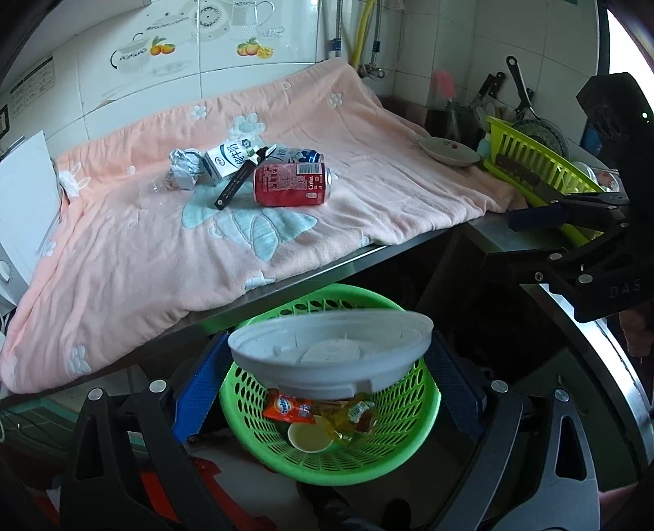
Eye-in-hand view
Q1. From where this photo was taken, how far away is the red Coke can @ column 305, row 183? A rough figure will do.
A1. Approx. 35 cm.

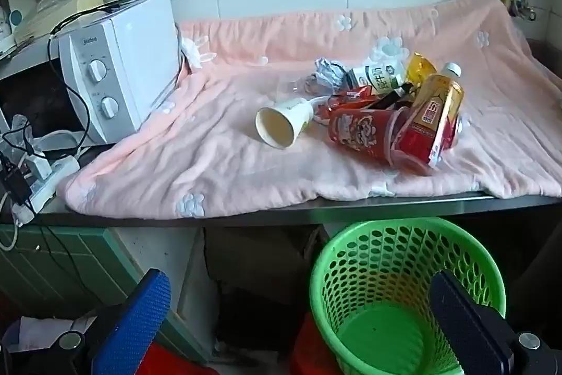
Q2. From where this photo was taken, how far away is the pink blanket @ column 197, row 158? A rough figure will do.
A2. Approx. 50 cm.

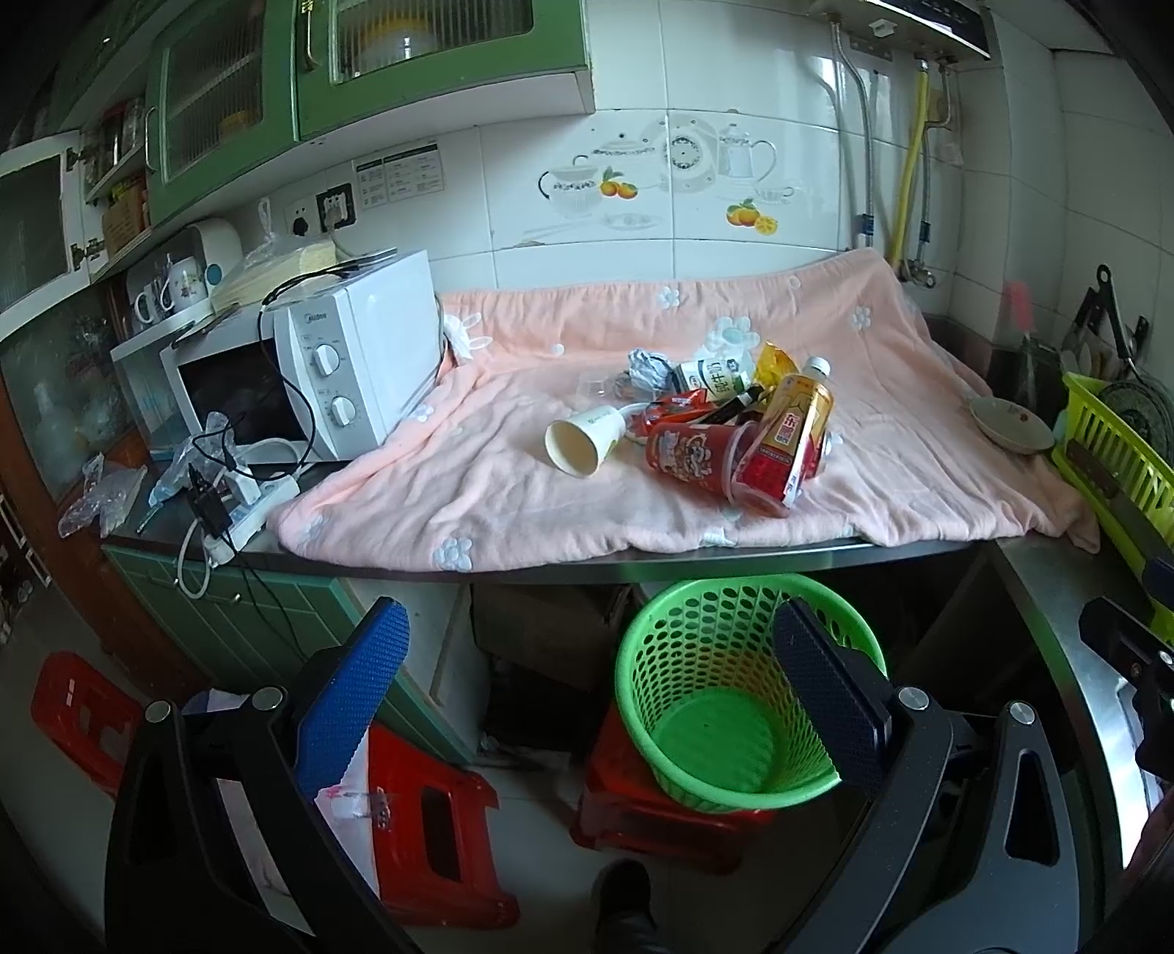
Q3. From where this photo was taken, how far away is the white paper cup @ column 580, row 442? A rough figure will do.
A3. Approx. 53 cm.

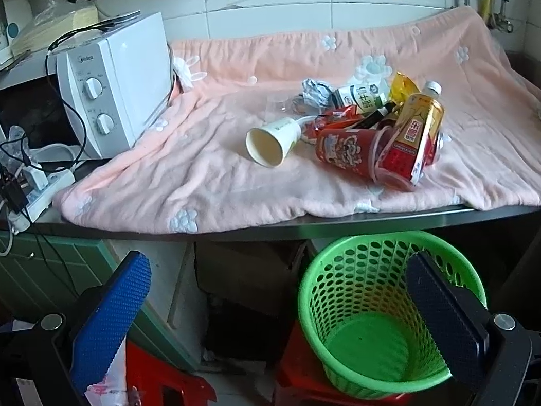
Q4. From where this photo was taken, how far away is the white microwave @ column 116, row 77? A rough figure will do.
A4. Approx. 51 cm.

